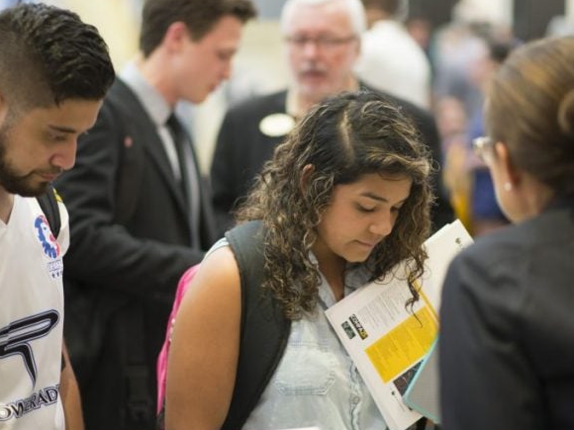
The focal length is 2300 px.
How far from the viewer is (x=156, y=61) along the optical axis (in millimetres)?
6781

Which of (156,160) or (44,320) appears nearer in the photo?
(44,320)

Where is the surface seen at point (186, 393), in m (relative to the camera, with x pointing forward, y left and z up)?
(4.23, 0.18, -0.33)

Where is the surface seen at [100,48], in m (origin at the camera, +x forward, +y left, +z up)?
(4.22, 0.34, 0.30)

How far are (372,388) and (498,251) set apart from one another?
120cm

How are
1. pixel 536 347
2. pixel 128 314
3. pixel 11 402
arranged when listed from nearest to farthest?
1. pixel 536 347
2. pixel 11 402
3. pixel 128 314

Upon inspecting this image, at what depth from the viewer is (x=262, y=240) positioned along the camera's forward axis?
437 cm

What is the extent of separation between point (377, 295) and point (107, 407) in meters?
1.79

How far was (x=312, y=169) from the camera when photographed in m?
4.43

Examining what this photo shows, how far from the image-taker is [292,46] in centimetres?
786

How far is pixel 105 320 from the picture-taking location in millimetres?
6119

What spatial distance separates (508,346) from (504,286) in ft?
0.28

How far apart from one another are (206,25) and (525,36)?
18.2 meters

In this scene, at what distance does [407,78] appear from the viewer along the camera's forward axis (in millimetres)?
10468

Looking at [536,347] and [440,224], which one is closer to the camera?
[536,347]

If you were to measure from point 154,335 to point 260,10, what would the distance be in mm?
14379

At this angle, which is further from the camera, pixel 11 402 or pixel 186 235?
pixel 186 235

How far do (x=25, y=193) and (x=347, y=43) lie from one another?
3.83 m

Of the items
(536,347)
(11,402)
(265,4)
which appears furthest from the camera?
(265,4)

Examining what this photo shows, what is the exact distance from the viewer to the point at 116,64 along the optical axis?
13.3m

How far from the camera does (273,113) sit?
751 cm

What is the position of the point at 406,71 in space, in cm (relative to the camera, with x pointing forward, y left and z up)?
(1045, -54, 65)

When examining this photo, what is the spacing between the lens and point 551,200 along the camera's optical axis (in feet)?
10.7
